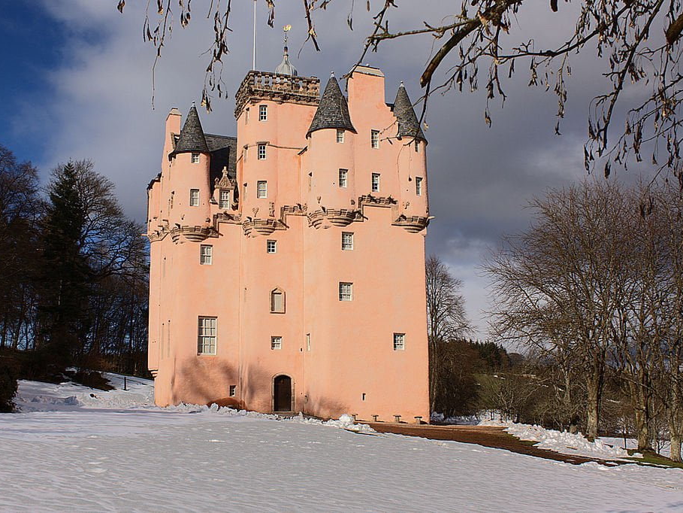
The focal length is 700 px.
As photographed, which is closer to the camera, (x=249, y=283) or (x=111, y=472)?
(x=111, y=472)

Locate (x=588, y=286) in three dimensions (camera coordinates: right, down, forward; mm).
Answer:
(9855, 1183, 28211)

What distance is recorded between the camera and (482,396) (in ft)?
154

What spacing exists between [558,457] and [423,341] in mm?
13160

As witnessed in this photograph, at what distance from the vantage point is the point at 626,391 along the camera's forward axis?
93.2 ft

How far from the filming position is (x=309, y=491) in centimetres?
1210

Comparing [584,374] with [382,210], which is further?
[382,210]

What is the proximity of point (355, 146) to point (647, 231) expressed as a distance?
14510 mm

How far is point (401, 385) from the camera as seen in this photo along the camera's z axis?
32.7 metres

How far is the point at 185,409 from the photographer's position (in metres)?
30.9

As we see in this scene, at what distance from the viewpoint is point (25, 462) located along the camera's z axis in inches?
486

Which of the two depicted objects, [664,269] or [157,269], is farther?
[157,269]

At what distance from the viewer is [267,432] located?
68.0 ft

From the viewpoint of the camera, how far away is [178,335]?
112 feet

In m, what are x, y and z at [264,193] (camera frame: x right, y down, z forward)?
(-3.90, -3.16, 35.31)

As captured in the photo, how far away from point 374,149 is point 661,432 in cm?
2039

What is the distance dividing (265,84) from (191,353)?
14.1 m

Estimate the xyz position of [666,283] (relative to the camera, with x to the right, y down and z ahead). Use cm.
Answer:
(1215, 102, 2649)

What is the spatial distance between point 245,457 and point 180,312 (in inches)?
773

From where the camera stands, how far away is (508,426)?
30649mm

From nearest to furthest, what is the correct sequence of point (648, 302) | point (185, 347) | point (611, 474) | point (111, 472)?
point (111, 472)
point (611, 474)
point (648, 302)
point (185, 347)

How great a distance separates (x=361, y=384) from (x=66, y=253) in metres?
27.9

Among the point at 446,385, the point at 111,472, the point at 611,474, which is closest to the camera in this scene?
the point at 111,472
